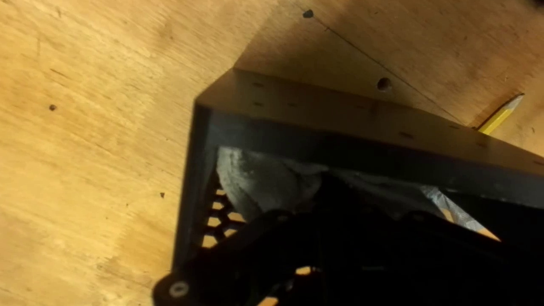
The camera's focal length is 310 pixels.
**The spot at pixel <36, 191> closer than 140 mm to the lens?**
no

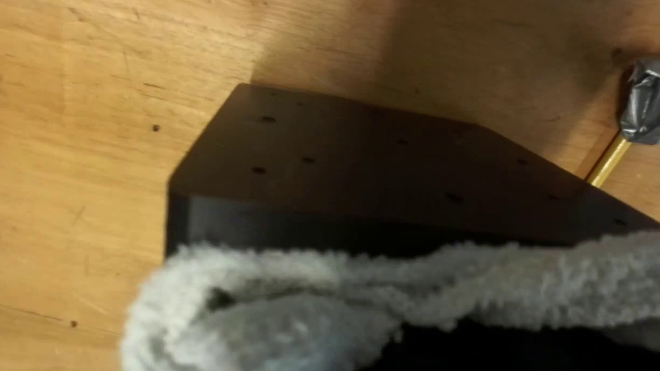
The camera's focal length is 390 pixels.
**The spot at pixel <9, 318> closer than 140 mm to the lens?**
no

